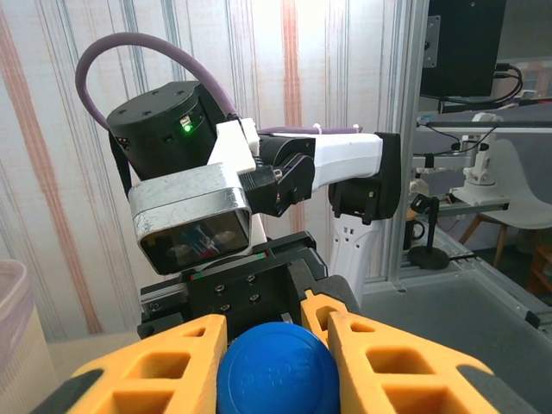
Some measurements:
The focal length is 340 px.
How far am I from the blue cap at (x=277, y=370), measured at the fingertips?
0.016 m
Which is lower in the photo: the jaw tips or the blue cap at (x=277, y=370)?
the blue cap at (x=277, y=370)
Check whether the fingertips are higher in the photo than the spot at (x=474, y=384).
yes
